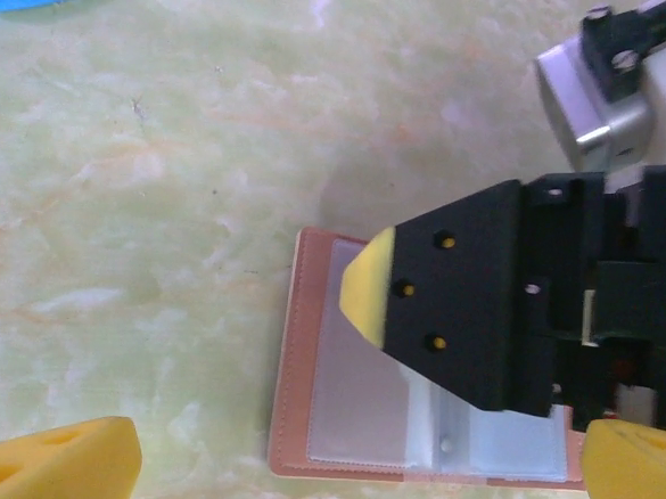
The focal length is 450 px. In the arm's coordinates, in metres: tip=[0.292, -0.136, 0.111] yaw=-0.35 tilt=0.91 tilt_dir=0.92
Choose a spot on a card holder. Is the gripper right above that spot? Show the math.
Card holder: at (295, 376)
Spot straight below the gripper: (273, 421)
Offset right in the image ≈ 0.009 m
Offset up in the image ≈ 0.018 m
Image right, in the arm's axes = (cos(yaw), sin(yaw)) = (cos(-0.35), sin(-0.35)) = (0.939, -0.343)
Image up, in the arm's axes = (-sin(yaw), cos(yaw)) = (0.343, 0.939)
Move = offset right * image right + offset up * image up = 0.009 * (0.939, -0.343) + 0.018 * (0.343, 0.939) = (0.015, 0.014) m
Goal = tip + move = (0.292, -0.136) + (0.015, 0.014) = (0.307, -0.122) m
Distance to move = sqrt(0.015^2 + 0.014^2) = 0.021 m
Lined up (within 0.02 m)? 0.021 >= 0.02, so no
